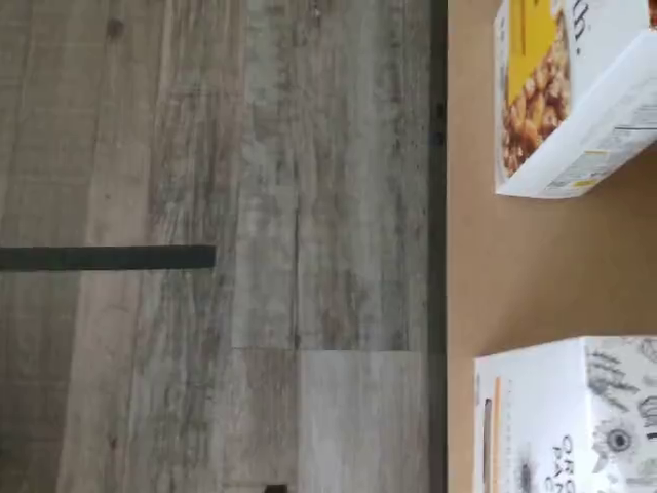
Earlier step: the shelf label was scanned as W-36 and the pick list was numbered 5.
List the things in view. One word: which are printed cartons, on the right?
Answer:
Boxes
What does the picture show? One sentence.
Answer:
Looking down, two printed white boxes sit on a tan surface at the right, beside a grey wood-look plank floor with a dark strip on the left.
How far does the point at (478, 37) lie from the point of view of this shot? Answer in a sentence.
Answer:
The point at (478, 37) sits about 445 mm away.
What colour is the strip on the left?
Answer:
Dark grey or black
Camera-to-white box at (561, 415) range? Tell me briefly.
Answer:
About 237 mm from the camera.
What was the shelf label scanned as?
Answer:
W-36
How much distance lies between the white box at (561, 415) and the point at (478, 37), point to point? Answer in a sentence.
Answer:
The distance is about 300 mm.
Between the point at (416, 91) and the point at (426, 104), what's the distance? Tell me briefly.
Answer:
Roughly 14 mm.
